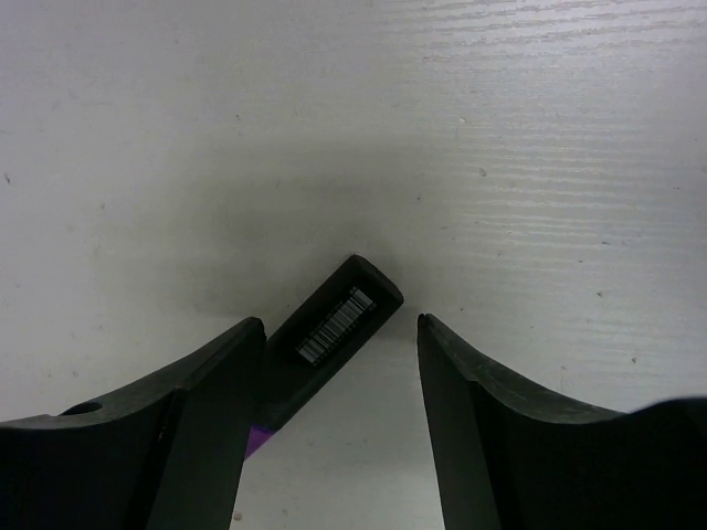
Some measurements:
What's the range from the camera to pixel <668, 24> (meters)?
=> It's roughly 0.116 meters from the lens.
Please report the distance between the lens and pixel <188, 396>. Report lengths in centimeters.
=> 8.2 centimeters from the camera.
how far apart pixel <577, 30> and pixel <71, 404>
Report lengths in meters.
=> Around 0.243 meters, point to point.
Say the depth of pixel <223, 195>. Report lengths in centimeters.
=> 15.2 centimeters, roughly.
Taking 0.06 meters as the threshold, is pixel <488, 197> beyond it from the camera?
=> Yep
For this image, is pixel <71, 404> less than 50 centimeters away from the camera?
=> Yep
